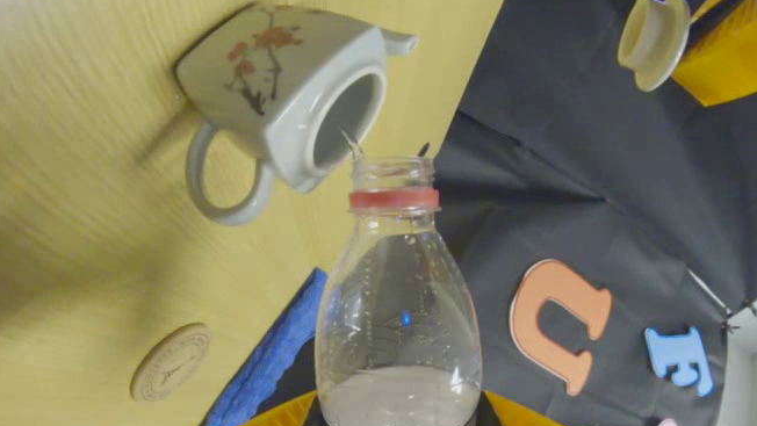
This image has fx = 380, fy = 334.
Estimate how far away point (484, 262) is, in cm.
76.5
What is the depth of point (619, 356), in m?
0.707
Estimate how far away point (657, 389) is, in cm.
68.2
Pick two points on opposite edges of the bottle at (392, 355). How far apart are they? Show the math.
Real size ≈ 5.3 cm
Edge pixels: (315, 355), (480, 355)
Apparent size = 480 − 315 = 165 px
